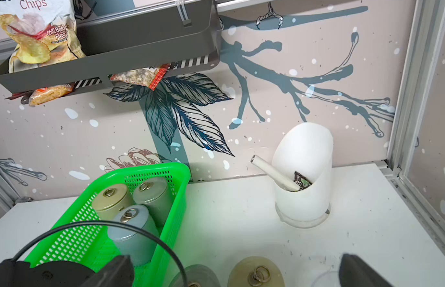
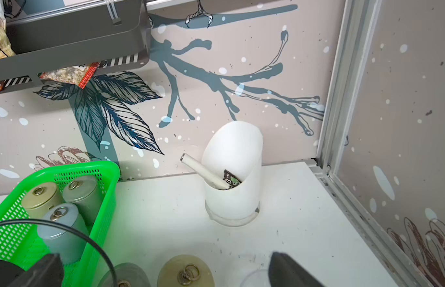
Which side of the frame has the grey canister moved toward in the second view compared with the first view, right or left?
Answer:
left
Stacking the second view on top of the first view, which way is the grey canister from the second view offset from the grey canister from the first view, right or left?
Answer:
left
